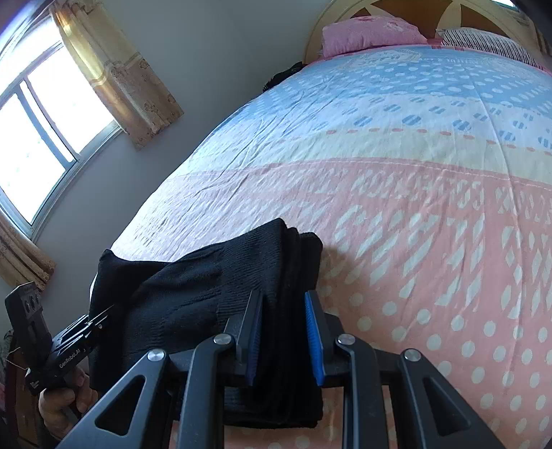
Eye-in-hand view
<question>Which has the lower depth value, the point at (x=125, y=239) or the point at (x=208, y=225)?</question>
<answer>the point at (x=208, y=225)</answer>
<question>Which has the lower depth value, the point at (x=437, y=122) or the point at (x=453, y=155)?</question>
<answer>the point at (x=453, y=155)</answer>
<question>Which has the lower depth value, the point at (x=390, y=73) or the point at (x=251, y=288)?</question>
<answer>the point at (x=251, y=288)</answer>
<question>Depth of the point at (x=136, y=130) from the viewer (cm)?</question>
<answer>104.6 centimeters</answer>
